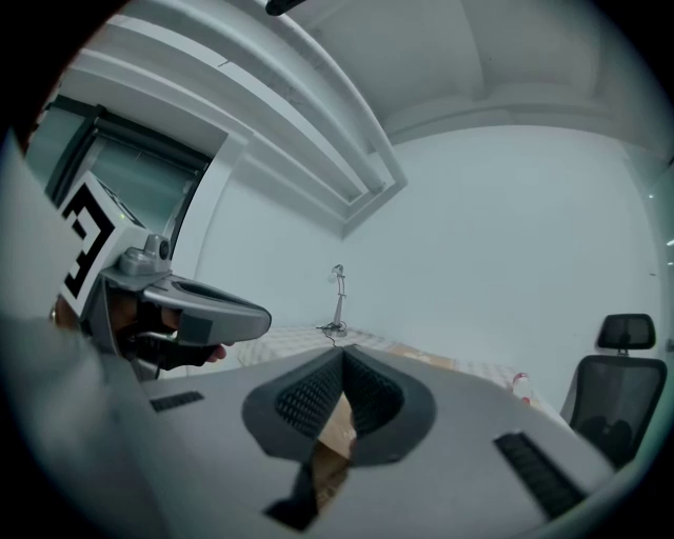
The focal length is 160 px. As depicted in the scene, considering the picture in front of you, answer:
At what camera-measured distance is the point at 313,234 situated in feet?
3.620

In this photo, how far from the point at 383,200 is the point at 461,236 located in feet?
2.094

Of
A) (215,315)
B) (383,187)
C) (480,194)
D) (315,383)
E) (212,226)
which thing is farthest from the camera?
(383,187)

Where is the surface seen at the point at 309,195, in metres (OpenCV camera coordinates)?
(-0.231, -0.526, 1.060)

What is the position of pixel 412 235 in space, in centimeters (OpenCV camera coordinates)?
(46.2, -21.8, 97.0)

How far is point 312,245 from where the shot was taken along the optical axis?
1095mm

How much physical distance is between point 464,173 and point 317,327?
1406 millimetres

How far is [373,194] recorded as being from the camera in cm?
125.0

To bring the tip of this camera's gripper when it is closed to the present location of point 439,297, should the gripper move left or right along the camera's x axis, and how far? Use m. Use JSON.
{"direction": "right", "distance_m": 0.550}

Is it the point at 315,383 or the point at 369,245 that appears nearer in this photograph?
the point at 315,383

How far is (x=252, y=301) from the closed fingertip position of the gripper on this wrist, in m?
0.833

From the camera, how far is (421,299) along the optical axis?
2.781ft

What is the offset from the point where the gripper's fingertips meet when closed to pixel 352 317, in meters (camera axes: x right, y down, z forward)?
(0.085, 0.299, 1.002)

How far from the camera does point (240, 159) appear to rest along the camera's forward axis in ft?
2.200

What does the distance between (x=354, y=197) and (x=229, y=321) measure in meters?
1.467

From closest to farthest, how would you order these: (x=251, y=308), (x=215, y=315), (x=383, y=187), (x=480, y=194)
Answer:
(x=215, y=315) < (x=251, y=308) < (x=480, y=194) < (x=383, y=187)

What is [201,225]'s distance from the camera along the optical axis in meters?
0.544

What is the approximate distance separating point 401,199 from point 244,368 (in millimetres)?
1255

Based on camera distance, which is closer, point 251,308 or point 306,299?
point 251,308

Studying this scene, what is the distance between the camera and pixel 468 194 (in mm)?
779

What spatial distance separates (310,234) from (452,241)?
91.0 centimetres

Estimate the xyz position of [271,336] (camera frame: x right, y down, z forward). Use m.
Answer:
(-0.332, 0.321, 0.679)

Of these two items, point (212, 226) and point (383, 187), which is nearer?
point (212, 226)

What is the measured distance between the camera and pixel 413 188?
3.373 feet

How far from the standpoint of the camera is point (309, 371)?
0.215 ft

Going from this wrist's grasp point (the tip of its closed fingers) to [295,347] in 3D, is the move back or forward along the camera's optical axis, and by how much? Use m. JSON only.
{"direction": "forward", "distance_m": 0.499}

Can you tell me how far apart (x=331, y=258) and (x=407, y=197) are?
2.412 feet
